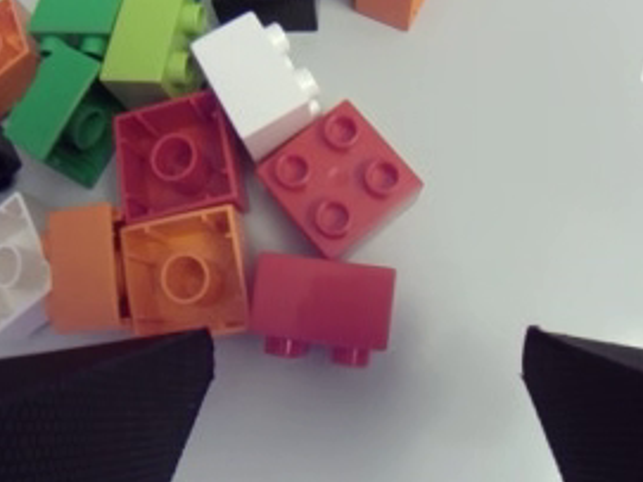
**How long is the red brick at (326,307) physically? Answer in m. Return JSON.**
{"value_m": 0.032}

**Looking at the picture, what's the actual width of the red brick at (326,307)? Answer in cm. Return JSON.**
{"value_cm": 2.1}

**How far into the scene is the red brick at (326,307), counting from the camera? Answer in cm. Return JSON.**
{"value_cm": 11.9}

